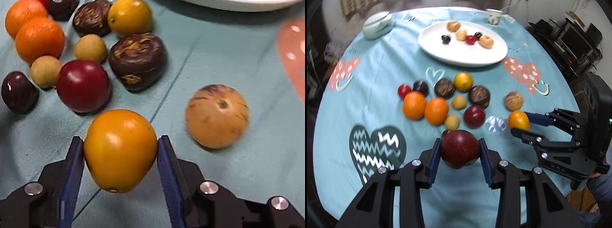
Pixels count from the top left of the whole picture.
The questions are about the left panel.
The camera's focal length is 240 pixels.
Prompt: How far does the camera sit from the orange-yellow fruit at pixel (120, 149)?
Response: It's roughly 104 mm from the lens.

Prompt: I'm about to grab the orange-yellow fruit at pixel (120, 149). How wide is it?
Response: 35 mm, roughly.

